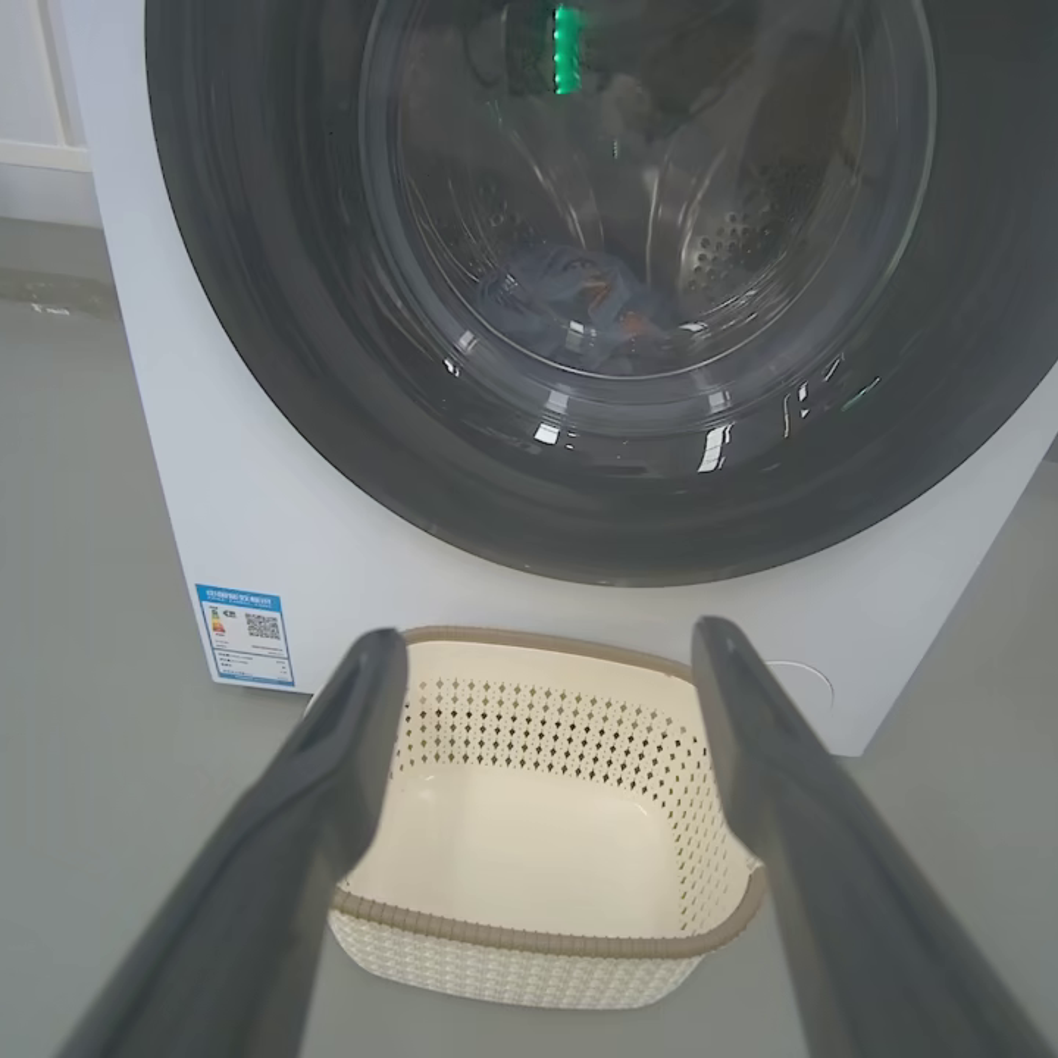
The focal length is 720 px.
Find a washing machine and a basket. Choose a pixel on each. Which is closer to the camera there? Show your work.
Washing machine: at (488, 276), depth ≈ 42.6 cm
Basket: at (553, 879), depth ≈ 52.5 cm
Compare the depths: 42.6 < 52.5
Closer to the camera: washing machine
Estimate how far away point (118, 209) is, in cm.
38.8
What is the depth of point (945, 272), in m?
0.36
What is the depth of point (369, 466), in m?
0.44
